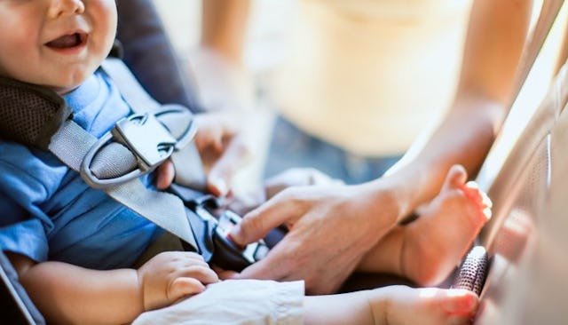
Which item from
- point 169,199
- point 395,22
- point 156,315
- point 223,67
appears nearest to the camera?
point 156,315

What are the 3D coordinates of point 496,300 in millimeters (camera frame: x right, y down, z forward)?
(205, 133, 676)

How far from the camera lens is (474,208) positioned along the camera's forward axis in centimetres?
87

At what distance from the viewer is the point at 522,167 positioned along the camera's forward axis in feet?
2.69

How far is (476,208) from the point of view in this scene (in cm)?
87

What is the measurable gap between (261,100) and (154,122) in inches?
52.3

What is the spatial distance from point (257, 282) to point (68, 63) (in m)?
0.32

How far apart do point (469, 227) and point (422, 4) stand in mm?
891

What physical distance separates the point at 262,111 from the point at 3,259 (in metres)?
1.52

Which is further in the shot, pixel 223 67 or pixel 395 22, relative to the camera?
pixel 395 22

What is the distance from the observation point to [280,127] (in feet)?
7.00

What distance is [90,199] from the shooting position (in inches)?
32.4

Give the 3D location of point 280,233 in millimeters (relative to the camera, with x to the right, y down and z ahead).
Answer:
(-4, 98, 968)

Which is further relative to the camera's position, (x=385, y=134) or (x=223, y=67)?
(x=385, y=134)

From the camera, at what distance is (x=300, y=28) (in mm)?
1854

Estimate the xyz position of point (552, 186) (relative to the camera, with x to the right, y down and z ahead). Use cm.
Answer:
(25, 2, 66)

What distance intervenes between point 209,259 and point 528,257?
391 millimetres

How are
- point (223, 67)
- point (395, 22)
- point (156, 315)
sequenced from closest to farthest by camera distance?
point (156, 315) → point (223, 67) → point (395, 22)

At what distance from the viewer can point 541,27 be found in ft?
2.72

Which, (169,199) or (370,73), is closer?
(169,199)

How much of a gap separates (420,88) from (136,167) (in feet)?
3.67

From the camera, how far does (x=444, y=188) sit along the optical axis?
36.1 inches

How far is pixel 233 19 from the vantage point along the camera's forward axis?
141 cm
